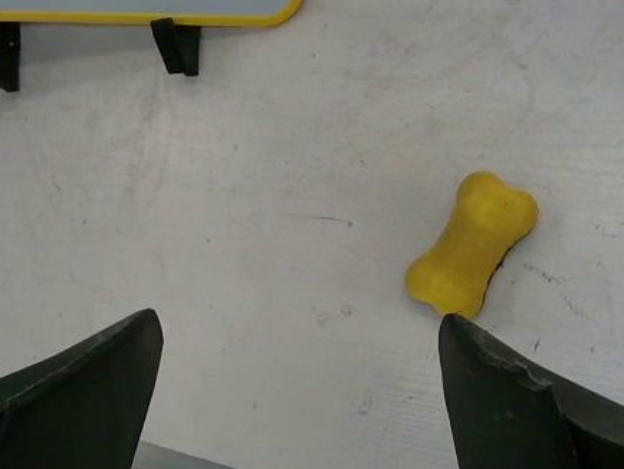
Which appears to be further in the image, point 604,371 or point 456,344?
point 604,371

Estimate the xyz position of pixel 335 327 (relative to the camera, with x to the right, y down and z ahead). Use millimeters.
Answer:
(13, 53, 317)

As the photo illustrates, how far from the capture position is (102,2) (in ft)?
1.094

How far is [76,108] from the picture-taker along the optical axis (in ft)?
1.267

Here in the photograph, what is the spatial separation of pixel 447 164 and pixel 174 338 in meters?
0.196

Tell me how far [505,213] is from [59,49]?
0.316 m

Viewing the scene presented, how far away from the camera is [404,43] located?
0.310 m

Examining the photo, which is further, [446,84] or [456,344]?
[446,84]

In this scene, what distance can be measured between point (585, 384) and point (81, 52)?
1.214ft

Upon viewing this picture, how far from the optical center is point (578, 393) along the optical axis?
9.0 centimetres

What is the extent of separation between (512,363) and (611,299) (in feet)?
0.645

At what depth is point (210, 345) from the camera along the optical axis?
344mm

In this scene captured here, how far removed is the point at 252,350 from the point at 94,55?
0.224 meters

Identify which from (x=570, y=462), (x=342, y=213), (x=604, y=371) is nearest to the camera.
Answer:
(x=570, y=462)

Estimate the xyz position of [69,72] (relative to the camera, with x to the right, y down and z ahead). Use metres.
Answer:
(-0.165, -0.110, 0.389)

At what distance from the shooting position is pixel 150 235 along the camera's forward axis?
36.2 cm

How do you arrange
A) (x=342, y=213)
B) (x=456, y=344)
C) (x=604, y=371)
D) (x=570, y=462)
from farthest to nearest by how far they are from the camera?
(x=342, y=213)
(x=604, y=371)
(x=456, y=344)
(x=570, y=462)

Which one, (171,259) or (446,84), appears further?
(171,259)

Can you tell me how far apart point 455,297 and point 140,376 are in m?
0.180

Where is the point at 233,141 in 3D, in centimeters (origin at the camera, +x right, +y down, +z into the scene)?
(-4.7, -5.6, 34.4)

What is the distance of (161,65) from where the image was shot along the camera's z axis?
0.363 meters

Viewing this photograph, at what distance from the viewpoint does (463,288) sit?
274mm

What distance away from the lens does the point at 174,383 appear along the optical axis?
35.2 centimetres
